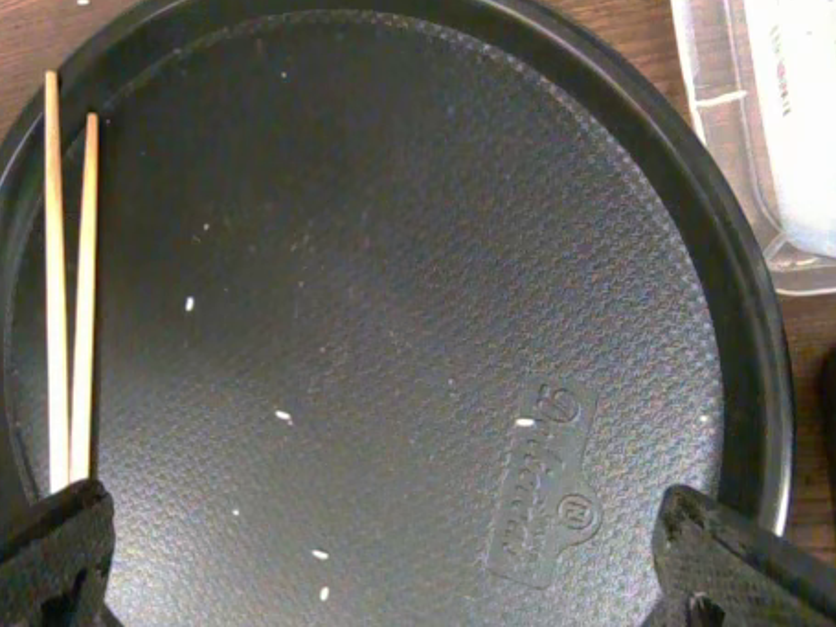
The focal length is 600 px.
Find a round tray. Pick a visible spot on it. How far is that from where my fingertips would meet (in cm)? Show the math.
Where the fingertips would meet: at (379, 514), depth ≈ 9.5 cm
Round tray: at (441, 344), depth ≈ 23.9 cm
Ahead = object depth - fingertip depth = 23.9 - 9.5 = 14.4 cm
Right of the fingertips ≈ 2.5 cm
Down from the fingertips ≈ -1.5 cm
Straight-line distance = √(ahead² + right² + down²) = √(14.4² + 2.5² + (-1.5)²) = 14.7 cm
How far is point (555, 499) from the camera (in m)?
0.230
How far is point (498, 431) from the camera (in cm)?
23.5
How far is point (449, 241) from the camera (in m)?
0.236
